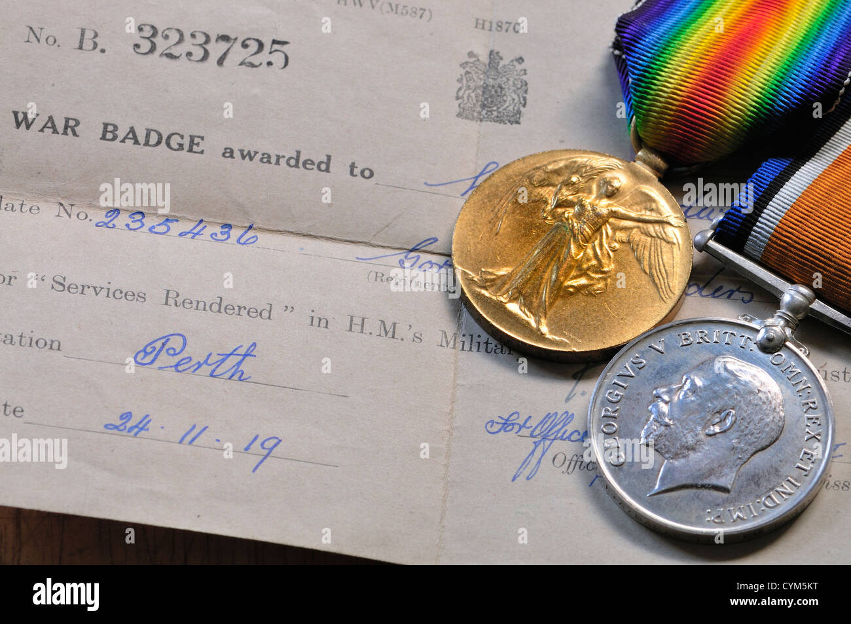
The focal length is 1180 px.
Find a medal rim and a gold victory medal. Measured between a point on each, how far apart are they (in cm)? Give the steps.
Medal rim: pixel (707, 531), depth ≈ 17.0 cm
Gold victory medal: pixel (571, 254), depth ≈ 18.5 cm
Difference in the image plane ≈ 4.4 cm
Depth difference = 18.5 - 17.0 = 1.5 cm
Distance = √(difference in the image plane² + depth difference²) = √(4.4² + 1.5²) = 4.6 cm
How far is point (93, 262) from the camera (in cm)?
18.9
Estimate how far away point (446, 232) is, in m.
0.194
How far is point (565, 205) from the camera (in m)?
0.188
